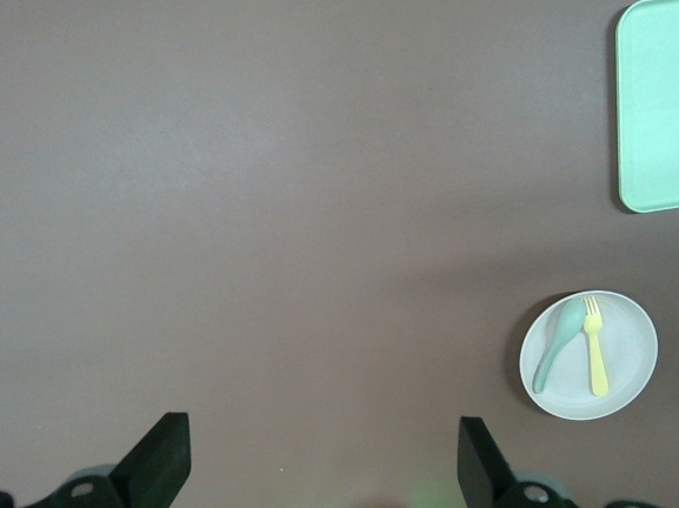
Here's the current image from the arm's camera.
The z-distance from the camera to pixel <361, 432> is 0.686 meters.
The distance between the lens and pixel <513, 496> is 0.104 meters.
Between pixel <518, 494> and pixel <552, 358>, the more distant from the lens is pixel <552, 358>.
